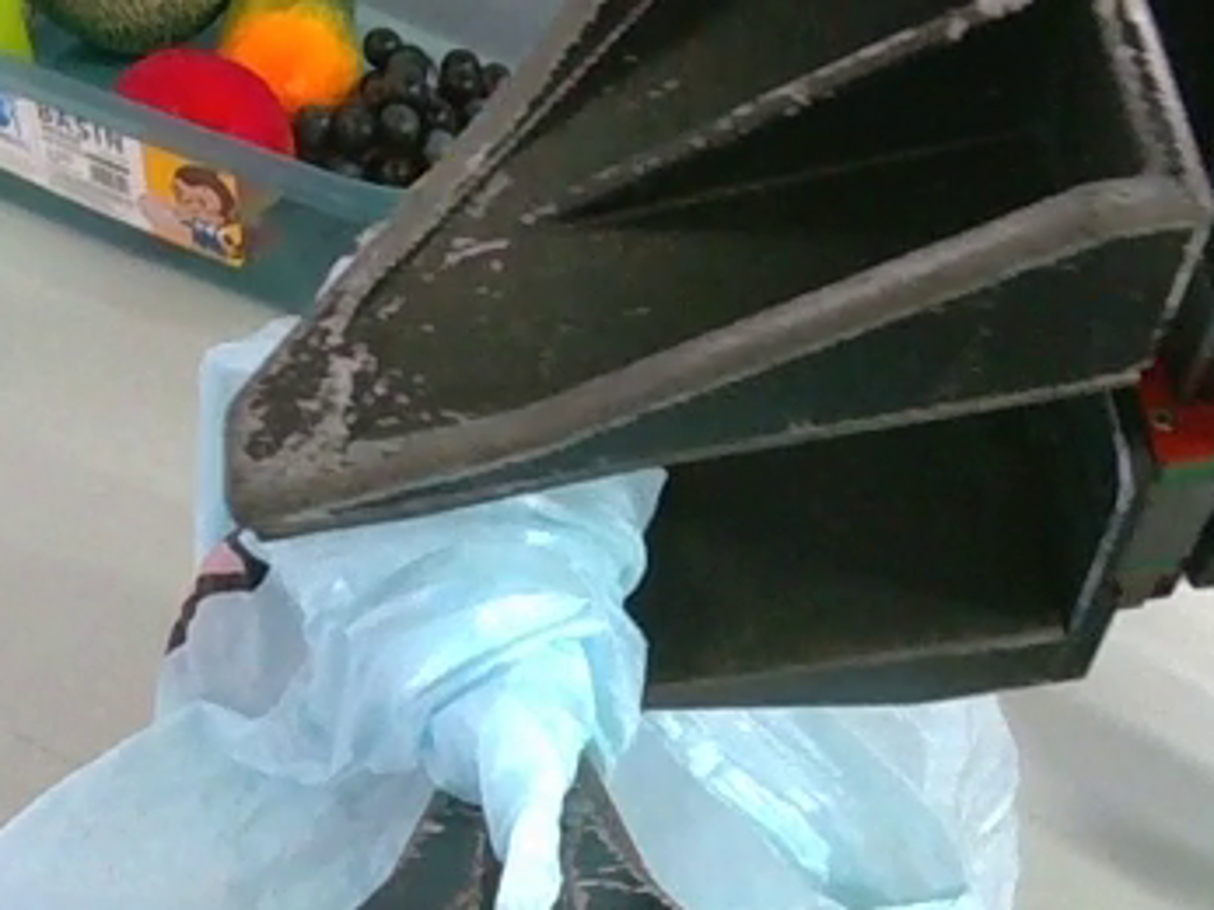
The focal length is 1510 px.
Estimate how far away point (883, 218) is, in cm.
12.3
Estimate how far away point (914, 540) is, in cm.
17.8
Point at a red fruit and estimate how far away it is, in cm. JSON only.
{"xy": [183, 82], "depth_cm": 57.1}
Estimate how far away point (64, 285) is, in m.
0.593
